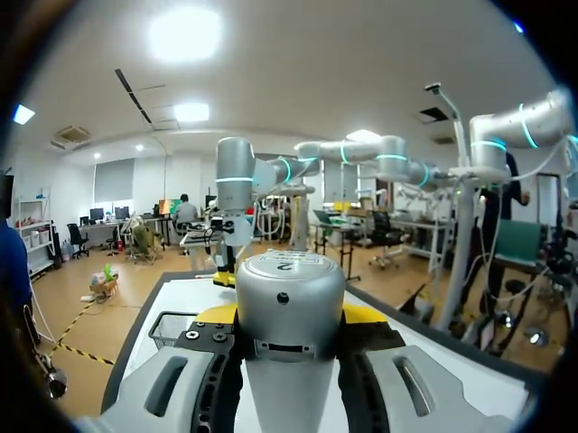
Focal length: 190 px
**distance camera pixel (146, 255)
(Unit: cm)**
286

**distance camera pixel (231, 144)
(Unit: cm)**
44

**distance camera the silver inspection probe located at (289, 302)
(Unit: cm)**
7

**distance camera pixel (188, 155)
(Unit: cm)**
432

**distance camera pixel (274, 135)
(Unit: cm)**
397

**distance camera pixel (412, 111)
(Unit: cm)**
234

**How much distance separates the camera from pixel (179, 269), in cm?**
269

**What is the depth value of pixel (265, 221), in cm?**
488

